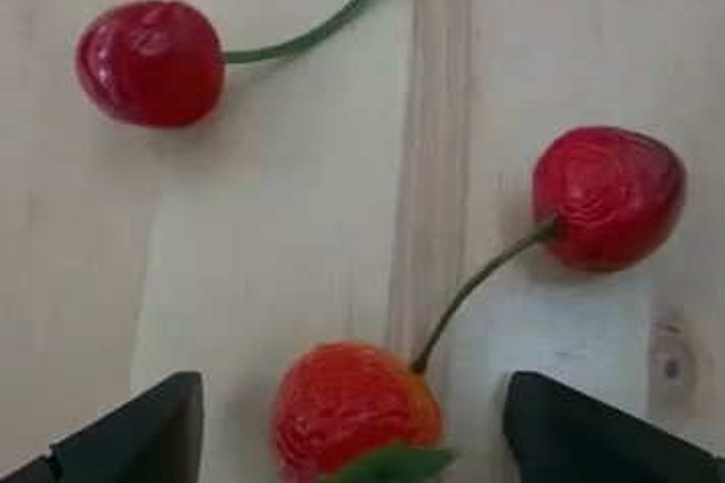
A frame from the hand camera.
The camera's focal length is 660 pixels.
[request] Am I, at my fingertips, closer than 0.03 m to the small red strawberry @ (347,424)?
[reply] yes
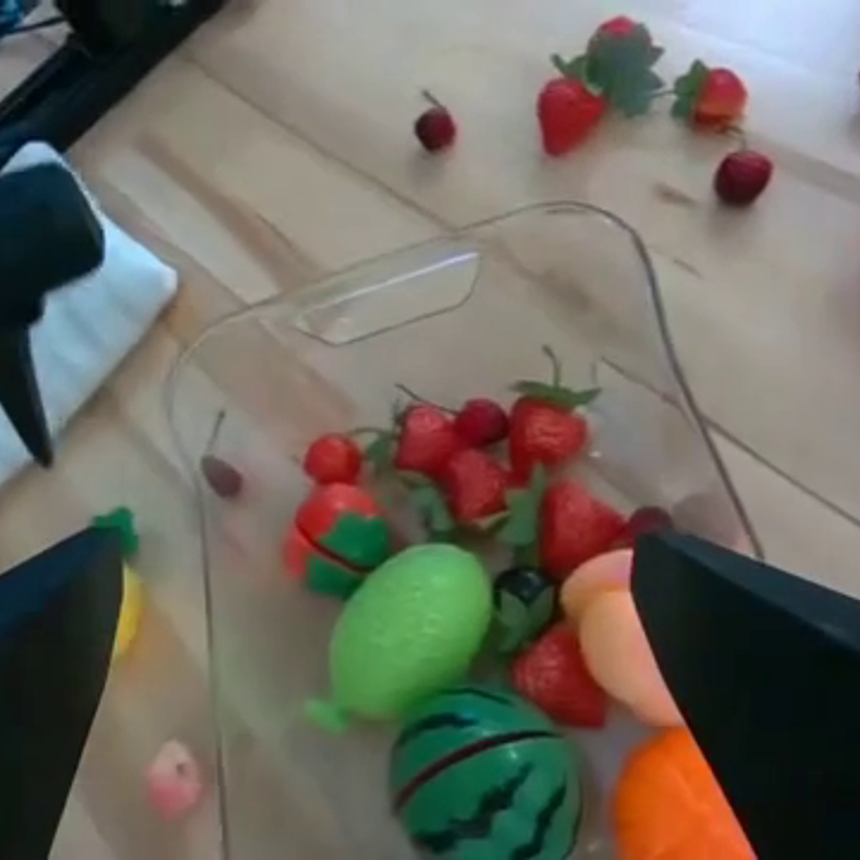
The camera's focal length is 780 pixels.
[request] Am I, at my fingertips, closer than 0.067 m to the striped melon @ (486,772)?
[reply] no
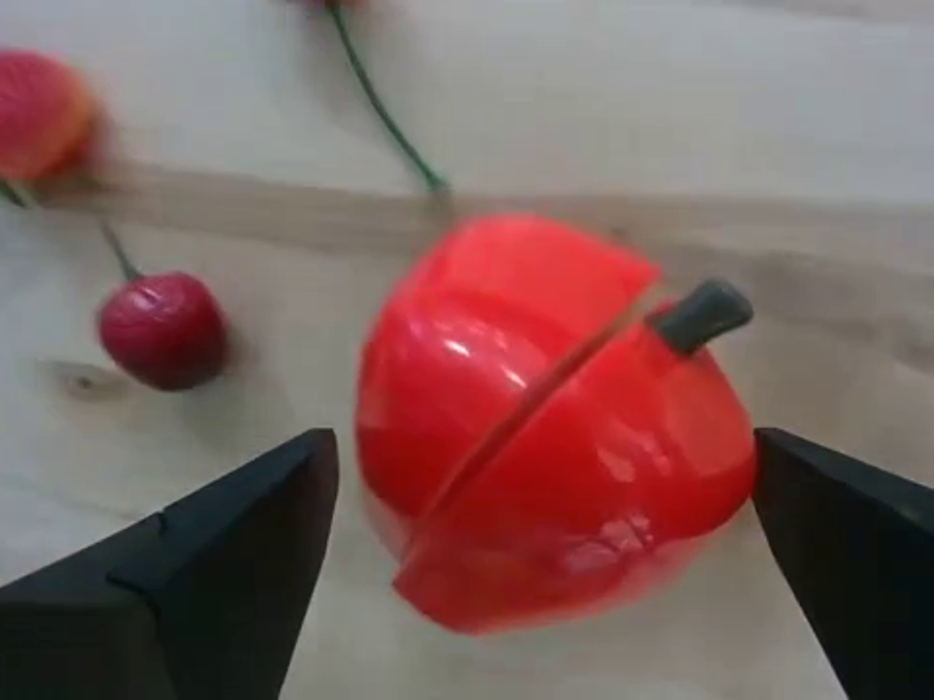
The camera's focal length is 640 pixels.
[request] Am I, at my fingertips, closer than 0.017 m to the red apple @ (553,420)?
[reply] no
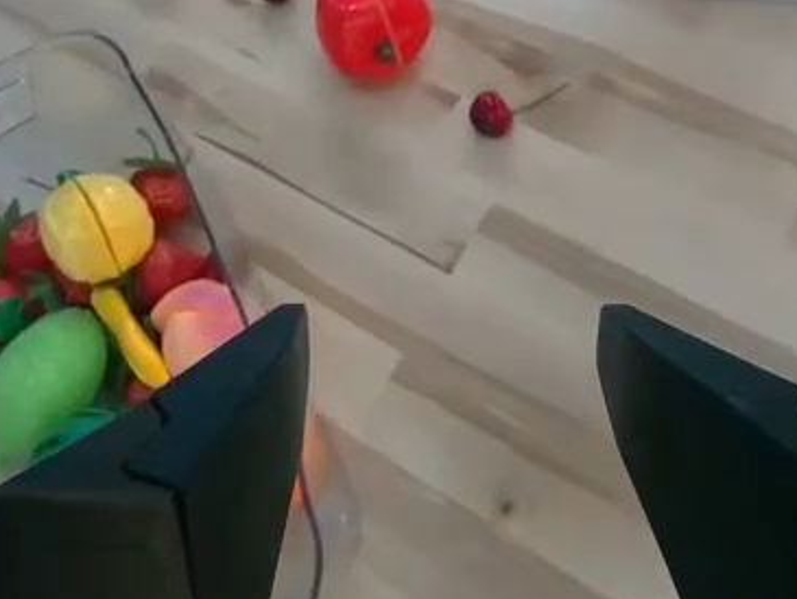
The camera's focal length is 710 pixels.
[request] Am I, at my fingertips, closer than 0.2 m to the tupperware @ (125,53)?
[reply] no
